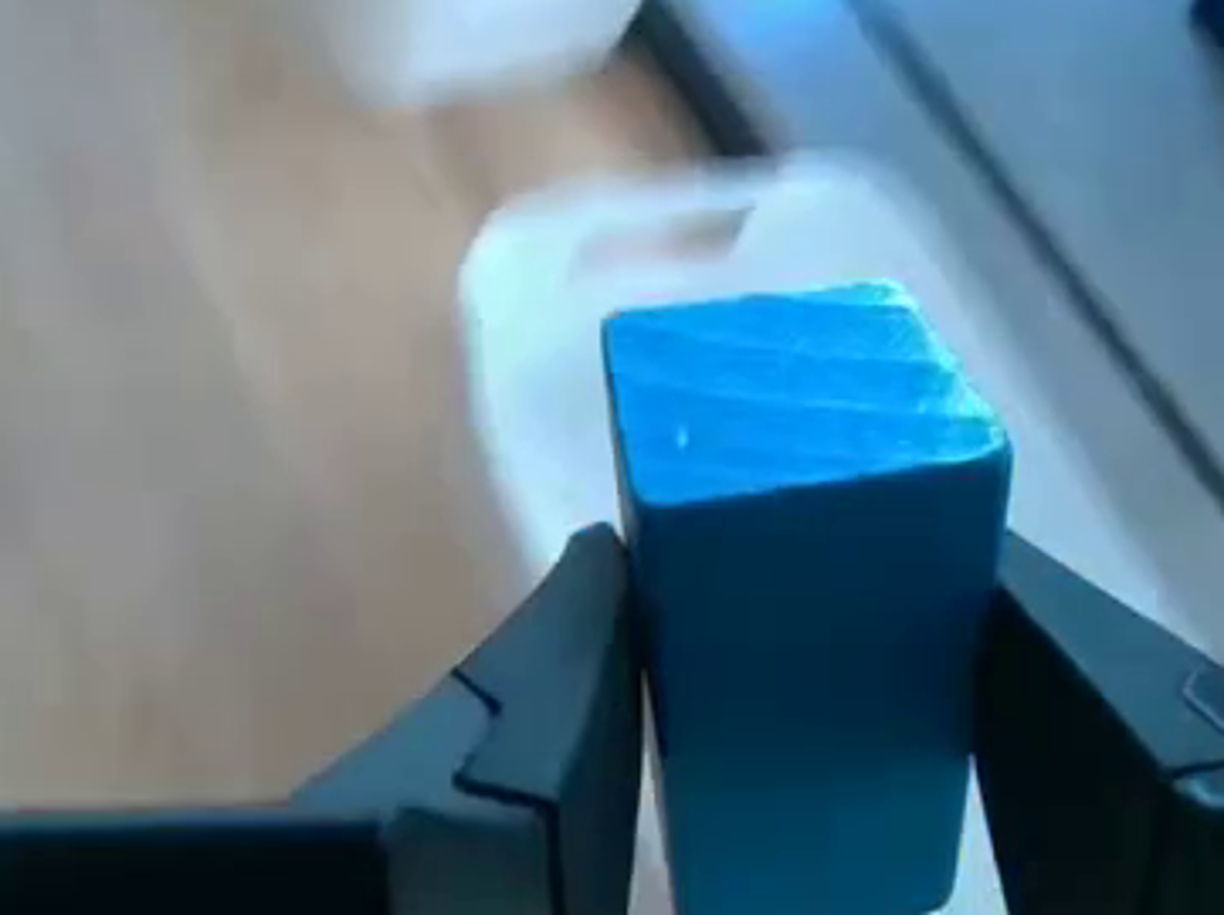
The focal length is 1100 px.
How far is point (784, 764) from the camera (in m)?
0.093
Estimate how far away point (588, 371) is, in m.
0.337
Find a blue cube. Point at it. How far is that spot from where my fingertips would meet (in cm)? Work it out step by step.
Where the fingertips would meet: pixel (797, 576), depth ≈ 10.9 cm
Blue cube: pixel (815, 455), depth ≈ 8.3 cm
Ahead = object depth − fingertip depth = 8.3 − 10.9 = -2.6 cm
Right of the fingertips ≈ -0.1 cm
Down from the fingertips ≈ -1.3 cm
Distance = √(ahead² + right² + down²) = √((-2.6)² + (-0.1)² + (-1.3)²) = 2.9 cm
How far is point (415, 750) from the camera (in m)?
0.065
